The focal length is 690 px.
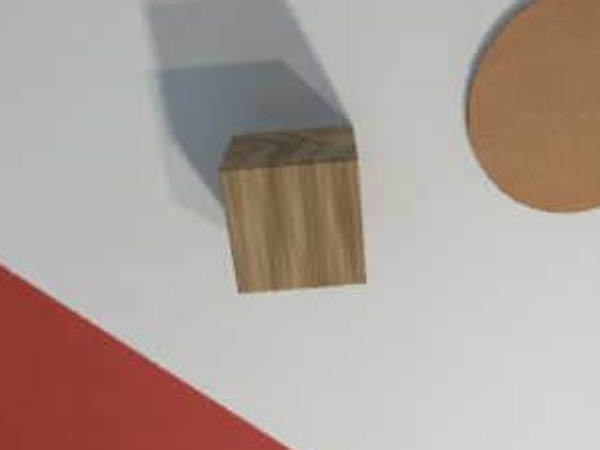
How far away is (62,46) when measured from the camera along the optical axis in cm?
32.6

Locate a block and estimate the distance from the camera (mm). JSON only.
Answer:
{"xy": [293, 209], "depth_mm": 289}

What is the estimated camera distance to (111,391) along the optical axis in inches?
46.88

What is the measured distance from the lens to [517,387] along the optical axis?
382 mm

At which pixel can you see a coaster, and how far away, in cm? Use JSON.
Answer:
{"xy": [582, 97], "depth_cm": 32.1}

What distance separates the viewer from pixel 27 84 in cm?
33.3

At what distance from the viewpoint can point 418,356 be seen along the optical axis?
0.38 m

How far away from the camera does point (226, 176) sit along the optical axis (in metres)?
0.28

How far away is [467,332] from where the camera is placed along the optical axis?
371mm
